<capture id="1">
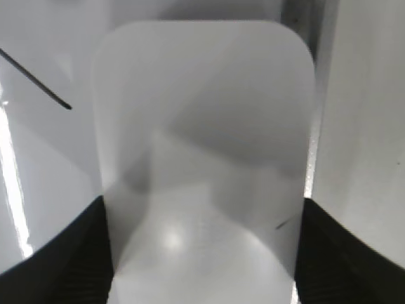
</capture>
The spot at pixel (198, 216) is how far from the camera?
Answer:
103 mm
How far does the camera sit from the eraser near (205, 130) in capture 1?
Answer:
94 mm
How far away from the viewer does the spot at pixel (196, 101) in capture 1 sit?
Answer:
92 mm
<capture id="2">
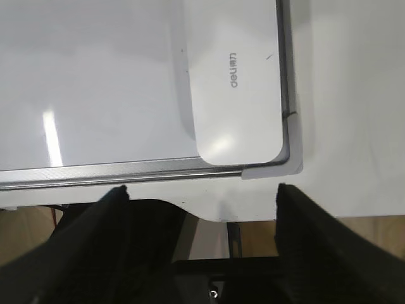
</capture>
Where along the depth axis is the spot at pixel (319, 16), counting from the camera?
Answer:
239 mm
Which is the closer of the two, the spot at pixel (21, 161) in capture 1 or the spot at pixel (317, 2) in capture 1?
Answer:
the spot at pixel (317, 2) in capture 1
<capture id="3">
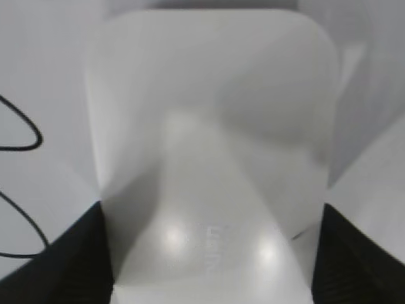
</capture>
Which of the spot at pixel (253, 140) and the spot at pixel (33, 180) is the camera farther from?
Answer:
the spot at pixel (33, 180)
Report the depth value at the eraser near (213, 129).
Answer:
95 mm
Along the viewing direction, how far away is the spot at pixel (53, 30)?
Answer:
109 mm
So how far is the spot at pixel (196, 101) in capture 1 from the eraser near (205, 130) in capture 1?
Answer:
8 mm
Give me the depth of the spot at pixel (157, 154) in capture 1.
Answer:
97 mm
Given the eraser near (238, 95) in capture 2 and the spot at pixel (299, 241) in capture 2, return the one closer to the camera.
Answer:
the spot at pixel (299, 241) in capture 2
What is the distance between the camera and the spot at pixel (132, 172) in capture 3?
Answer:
101 mm
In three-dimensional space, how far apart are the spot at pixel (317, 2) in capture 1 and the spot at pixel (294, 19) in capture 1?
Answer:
9 mm
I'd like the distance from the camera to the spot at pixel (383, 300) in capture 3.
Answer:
73 mm
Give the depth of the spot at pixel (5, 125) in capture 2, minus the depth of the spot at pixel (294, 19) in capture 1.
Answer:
156 mm
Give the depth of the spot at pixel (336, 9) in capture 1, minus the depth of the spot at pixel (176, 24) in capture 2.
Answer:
-127 mm
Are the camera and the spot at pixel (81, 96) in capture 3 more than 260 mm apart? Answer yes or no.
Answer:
no
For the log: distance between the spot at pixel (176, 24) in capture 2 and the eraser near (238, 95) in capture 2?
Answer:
82 mm
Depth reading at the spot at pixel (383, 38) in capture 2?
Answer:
238 mm
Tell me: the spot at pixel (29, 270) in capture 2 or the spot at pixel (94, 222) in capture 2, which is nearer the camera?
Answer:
the spot at pixel (29, 270) in capture 2
